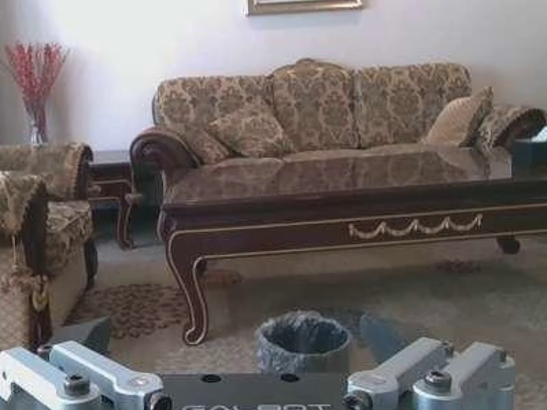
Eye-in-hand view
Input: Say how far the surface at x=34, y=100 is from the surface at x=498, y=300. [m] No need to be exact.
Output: 2.9 meters
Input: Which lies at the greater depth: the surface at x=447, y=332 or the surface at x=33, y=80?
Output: the surface at x=33, y=80
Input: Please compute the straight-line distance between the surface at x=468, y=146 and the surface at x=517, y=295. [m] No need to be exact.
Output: 1.2 meters
